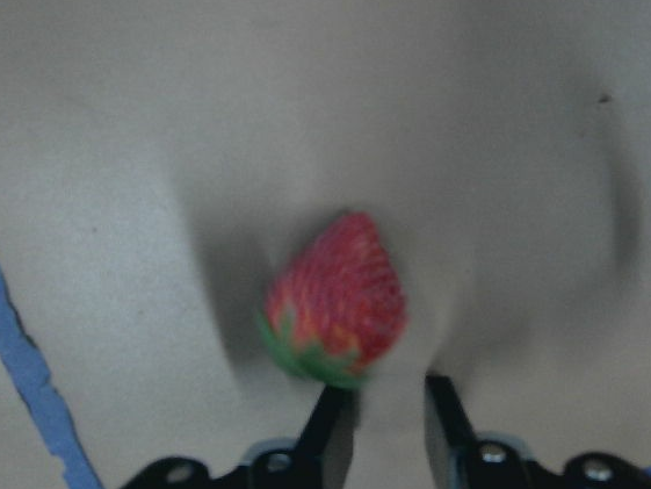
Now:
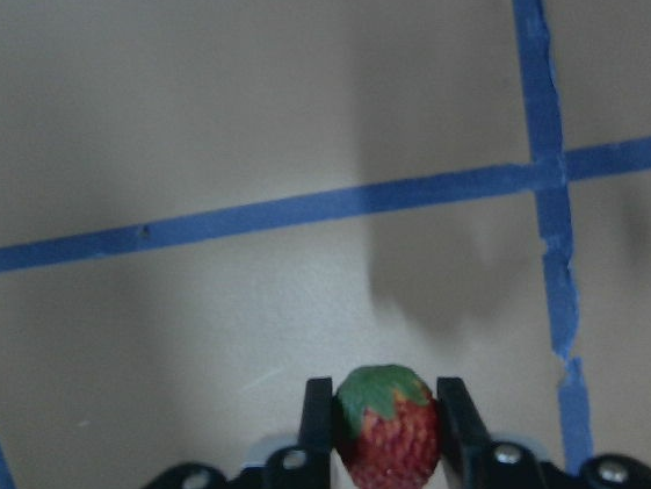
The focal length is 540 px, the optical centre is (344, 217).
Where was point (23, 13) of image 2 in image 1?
out of view
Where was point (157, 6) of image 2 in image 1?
out of view
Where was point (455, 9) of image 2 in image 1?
out of view
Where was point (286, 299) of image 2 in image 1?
out of view
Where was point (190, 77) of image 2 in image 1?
out of view
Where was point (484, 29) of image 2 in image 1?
out of view
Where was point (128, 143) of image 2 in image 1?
out of view
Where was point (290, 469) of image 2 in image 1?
on the gripper
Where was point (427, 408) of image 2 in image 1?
moved
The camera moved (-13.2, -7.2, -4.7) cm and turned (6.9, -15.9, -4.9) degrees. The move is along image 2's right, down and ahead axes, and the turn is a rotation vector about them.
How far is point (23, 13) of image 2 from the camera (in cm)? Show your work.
In image 1: out of view, so can't triangulate
Estimated depth ≈ 18.3 cm
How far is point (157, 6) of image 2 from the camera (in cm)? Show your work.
In image 1: out of view, so can't triangulate
Estimated depth ≈ 17.4 cm
